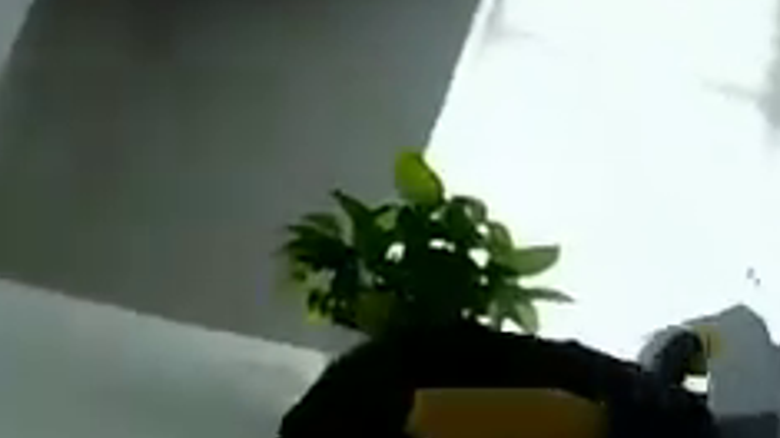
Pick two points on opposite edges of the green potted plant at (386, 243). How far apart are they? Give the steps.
Physical span ≈ 29.7 cm
Edges: (283, 246), (512, 241)
Apparent span = √((512 - 283)² + (246 - 241)²) = 229 px
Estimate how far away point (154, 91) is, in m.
2.933
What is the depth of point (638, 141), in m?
2.102
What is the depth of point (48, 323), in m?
0.854
